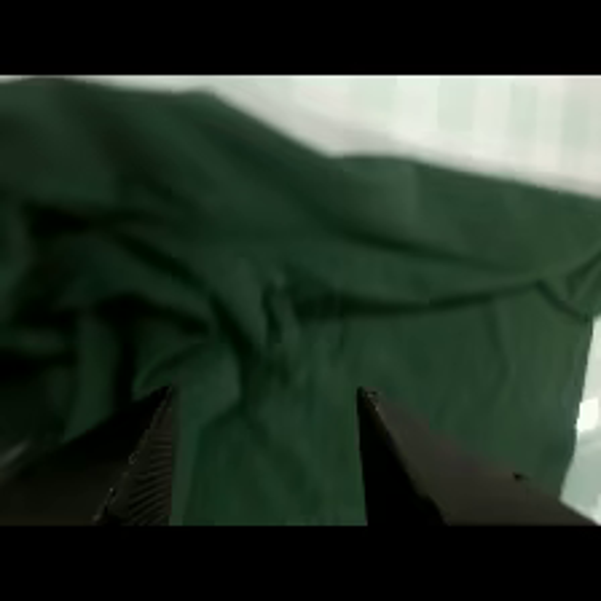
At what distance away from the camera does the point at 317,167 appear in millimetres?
327

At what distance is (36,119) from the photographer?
0.237m

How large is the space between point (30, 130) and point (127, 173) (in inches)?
1.60

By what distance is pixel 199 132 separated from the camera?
28.2cm

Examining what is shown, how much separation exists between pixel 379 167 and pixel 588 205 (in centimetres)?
23.4

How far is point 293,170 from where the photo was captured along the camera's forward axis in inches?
12.55

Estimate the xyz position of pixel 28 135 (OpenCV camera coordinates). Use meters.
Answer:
(-0.093, -0.065, 0.237)

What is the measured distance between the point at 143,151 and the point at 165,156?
0.010 meters

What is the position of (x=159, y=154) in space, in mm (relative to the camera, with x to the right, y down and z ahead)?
(-51, -66, 270)

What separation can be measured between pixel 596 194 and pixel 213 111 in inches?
14.56

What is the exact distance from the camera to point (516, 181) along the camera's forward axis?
44.4cm

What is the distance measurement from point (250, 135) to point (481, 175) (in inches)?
7.25

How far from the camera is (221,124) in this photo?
0.947ft

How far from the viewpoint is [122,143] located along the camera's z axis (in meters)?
0.260

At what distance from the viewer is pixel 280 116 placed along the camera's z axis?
0.310 metres

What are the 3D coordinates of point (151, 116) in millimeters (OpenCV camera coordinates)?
(-53, -80, 265)

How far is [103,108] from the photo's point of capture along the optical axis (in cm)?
25.2
